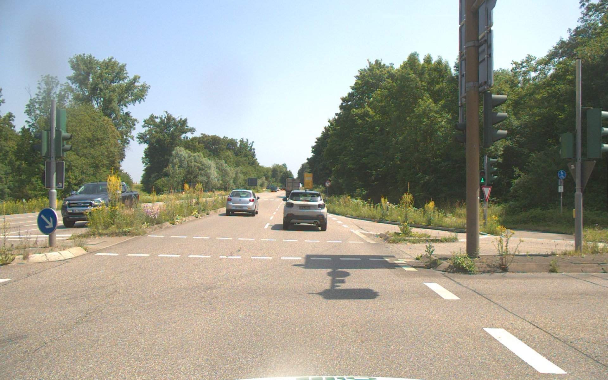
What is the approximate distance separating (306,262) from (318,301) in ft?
13.6

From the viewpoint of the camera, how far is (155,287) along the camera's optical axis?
26.4 feet

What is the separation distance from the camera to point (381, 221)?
92.7ft

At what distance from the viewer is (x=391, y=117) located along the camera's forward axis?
40.5 meters

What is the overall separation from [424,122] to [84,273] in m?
30.8

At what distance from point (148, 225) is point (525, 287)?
12802 millimetres

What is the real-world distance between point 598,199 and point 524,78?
2492 cm

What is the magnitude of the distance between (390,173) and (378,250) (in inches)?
1230

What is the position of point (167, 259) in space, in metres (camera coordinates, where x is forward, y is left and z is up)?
(11.41, 3.16, -1.55)

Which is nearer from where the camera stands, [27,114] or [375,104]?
[375,104]

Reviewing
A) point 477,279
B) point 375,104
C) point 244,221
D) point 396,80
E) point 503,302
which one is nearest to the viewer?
point 503,302

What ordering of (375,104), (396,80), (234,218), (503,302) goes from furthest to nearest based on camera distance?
(375,104) → (396,80) → (234,218) → (503,302)

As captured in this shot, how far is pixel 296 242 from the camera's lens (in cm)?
1583

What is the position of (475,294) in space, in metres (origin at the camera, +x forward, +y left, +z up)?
(7.96, -2.60, -1.60)

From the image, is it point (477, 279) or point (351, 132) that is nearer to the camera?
point (477, 279)

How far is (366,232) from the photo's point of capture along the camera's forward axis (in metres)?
20.9

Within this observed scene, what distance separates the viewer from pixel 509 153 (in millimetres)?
36618

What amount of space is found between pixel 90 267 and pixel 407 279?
6.15 meters

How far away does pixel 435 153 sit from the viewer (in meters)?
38.0

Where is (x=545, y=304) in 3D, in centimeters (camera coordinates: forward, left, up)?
(736, -340, -161)

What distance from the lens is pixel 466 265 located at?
33.6ft

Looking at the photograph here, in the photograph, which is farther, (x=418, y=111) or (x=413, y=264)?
(x=418, y=111)

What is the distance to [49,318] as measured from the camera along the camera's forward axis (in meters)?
6.12
